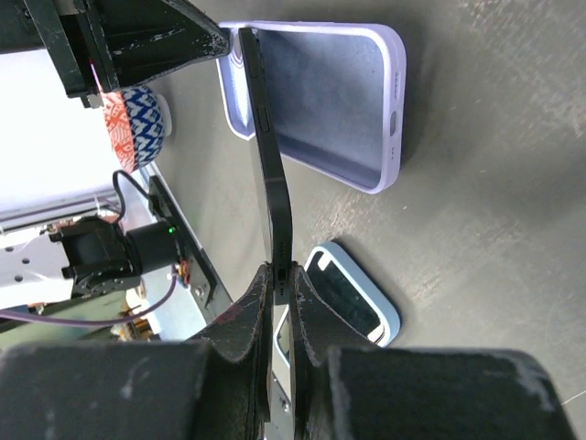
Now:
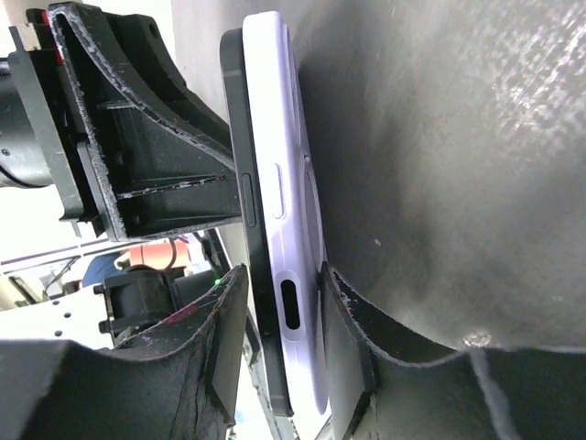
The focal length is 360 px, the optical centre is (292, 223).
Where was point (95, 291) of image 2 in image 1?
[52, 239]
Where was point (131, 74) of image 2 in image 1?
out of view
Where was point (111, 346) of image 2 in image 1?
[71, 289]
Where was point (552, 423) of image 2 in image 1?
on the gripper
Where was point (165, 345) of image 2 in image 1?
on the gripper
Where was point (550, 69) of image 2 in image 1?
out of view
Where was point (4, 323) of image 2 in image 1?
out of view
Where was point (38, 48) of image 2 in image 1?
out of view
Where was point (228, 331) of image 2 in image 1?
on the gripper
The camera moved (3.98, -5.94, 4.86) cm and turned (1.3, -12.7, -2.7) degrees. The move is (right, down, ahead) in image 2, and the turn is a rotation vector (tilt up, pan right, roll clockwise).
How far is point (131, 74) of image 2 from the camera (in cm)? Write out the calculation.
Match in image 1: out of view, so can't triangulate
Depth by eye ~ 15.2 cm
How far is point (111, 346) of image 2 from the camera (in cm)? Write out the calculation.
Match in image 1: (71, 289)
Lens distortion: small
Without the rotation = (71, 289) rotated by (-1.3, 12.7, 2.7) degrees = (166, 283)
Parallax in y = 283 - 346 = -63 px
Pixels from centre = 283 - 223 = 60 px
Depth = (focal length * move down - pixels from centre * move ahead) / parallax = (360 * (-5.94) - 60 * 4.86) / (-63) = (-2138.4 - 291.6) / (-63) = -2430 / (-63) = 38.6 cm
